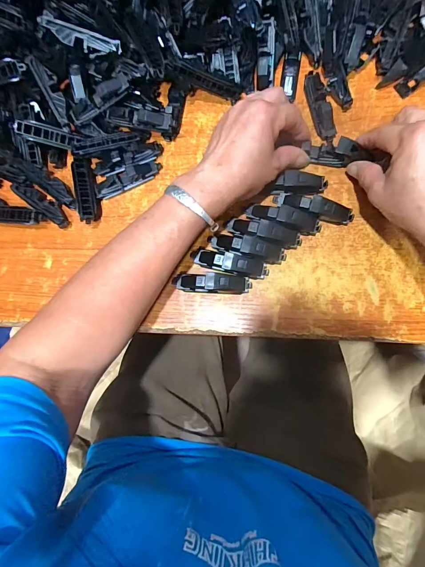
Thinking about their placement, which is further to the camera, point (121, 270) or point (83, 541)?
point (121, 270)

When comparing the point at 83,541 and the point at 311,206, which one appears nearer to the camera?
the point at 83,541

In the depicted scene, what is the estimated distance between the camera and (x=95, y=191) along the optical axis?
35.8cm

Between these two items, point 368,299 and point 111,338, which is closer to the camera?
point 111,338

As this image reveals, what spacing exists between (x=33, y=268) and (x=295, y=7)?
39.9 centimetres

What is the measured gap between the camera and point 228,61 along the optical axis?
0.35 metres

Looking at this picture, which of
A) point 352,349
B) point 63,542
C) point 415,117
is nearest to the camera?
point 63,542

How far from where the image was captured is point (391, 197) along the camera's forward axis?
0.27 metres

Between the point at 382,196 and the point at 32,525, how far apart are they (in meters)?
0.34

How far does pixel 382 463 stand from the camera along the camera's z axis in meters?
0.66

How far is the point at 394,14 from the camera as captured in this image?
0.34 meters

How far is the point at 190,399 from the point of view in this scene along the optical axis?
0.45 m

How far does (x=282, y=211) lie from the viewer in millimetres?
322

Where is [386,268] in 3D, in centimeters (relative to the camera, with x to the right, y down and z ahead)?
(17.9, -1.6, 32.7)

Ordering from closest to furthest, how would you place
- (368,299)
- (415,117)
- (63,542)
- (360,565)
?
(63,542)
(360,565)
(415,117)
(368,299)

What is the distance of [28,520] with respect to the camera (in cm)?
17.7

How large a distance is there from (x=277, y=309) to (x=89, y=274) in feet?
0.61

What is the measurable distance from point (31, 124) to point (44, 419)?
30.3 centimetres

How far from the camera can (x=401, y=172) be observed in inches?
10.23

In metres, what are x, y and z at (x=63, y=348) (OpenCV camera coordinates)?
(-0.118, 0.051, 0.251)

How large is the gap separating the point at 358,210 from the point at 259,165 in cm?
12.5

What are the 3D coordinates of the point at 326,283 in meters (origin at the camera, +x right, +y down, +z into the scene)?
(0.119, 0.000, 0.332)

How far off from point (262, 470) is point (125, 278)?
0.28m
